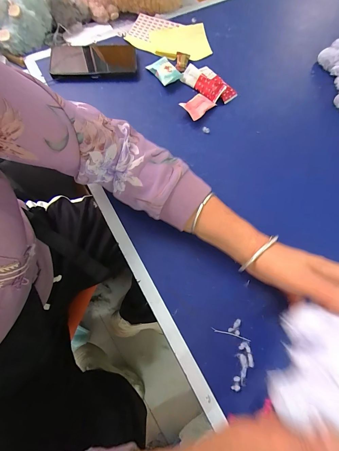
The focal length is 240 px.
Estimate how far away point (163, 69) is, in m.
0.45
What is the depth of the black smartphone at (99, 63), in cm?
47.5
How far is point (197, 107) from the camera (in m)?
0.43
